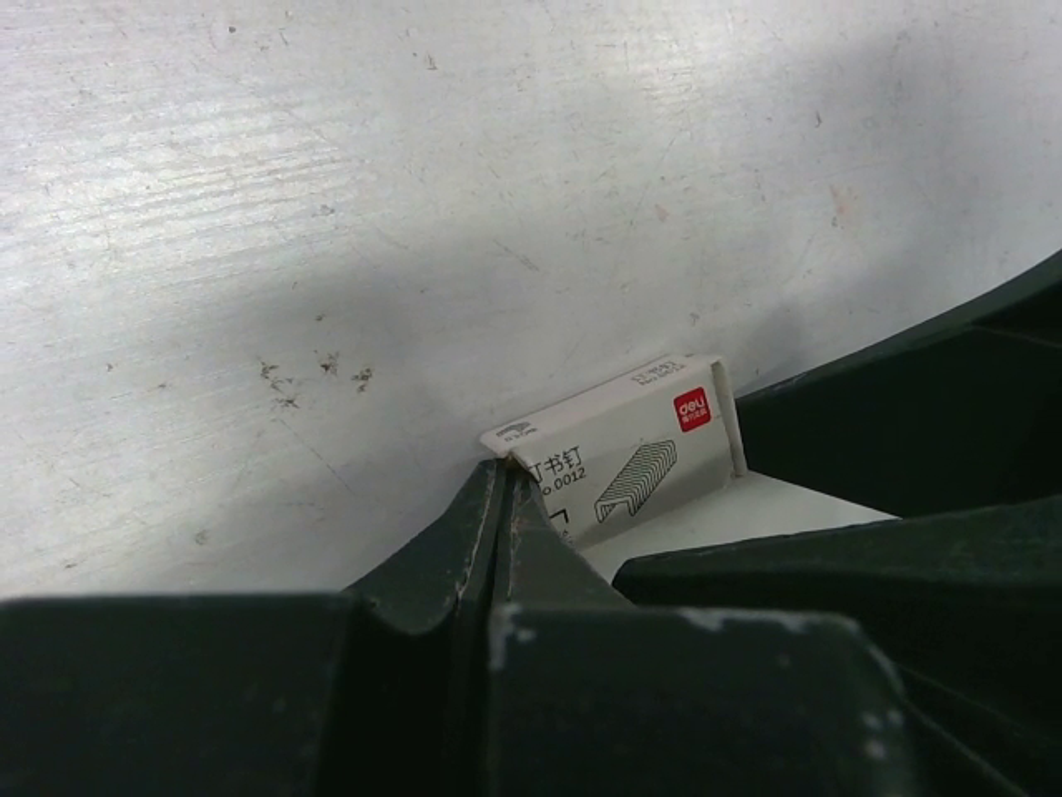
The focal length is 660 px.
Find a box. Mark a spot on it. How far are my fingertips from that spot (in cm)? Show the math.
Where the fingertips would meet: pixel (505, 481), depth ≈ 14.9 cm
Box: pixel (647, 440), depth ≈ 14.4 cm
Forward = object depth - fingertip depth = 14.4 - 14.9 = -0.5 cm
Right of the fingertips ≈ 3.2 cm
Down from the fingertips ≈ -0.9 cm
Distance = sqrt(forward^2 + right^2 + down^2) = sqrt((-0.5)^2 + 3.2^2 + (-0.9)^2) = 3.4 cm
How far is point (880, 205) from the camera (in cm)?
17.6
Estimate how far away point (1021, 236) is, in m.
0.196
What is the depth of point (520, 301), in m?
0.147
